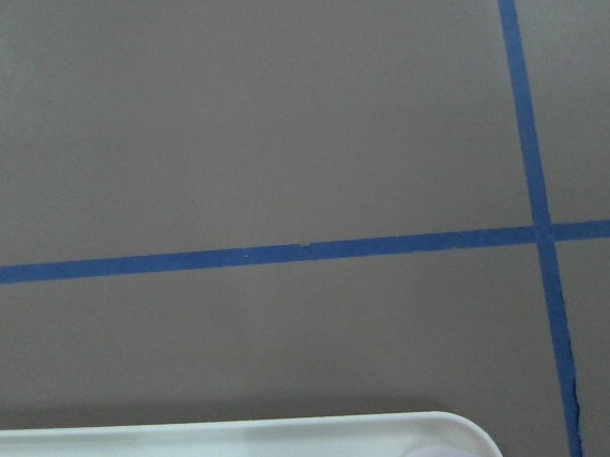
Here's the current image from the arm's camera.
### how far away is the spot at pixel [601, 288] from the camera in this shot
That's 272mm.

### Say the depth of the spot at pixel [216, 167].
289mm.

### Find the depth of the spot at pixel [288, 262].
That's 278mm.

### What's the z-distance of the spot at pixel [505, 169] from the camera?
It's roughly 287mm from the lens.

